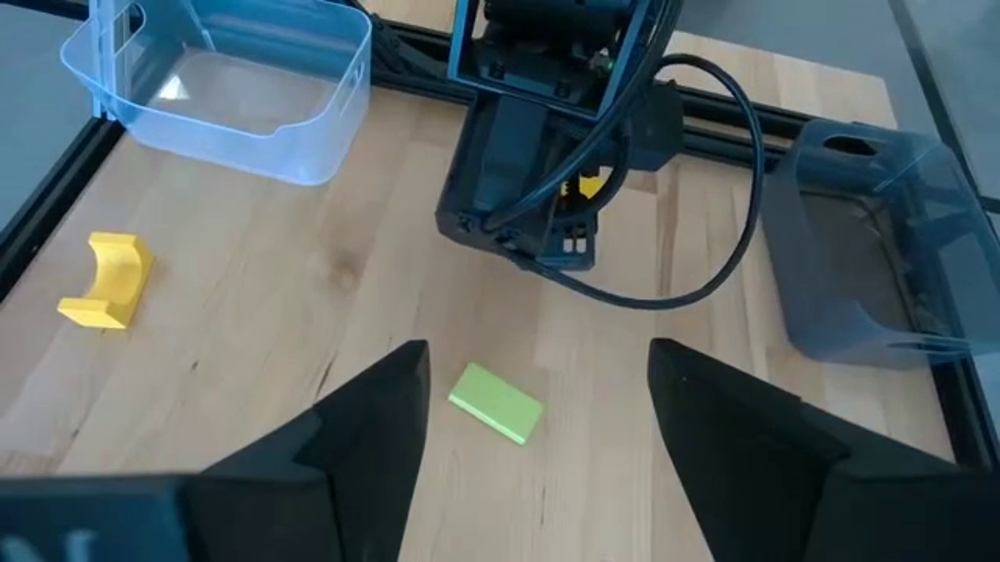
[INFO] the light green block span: 6.2 centimeters
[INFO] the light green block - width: 3.1 centimeters
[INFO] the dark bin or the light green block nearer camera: the light green block
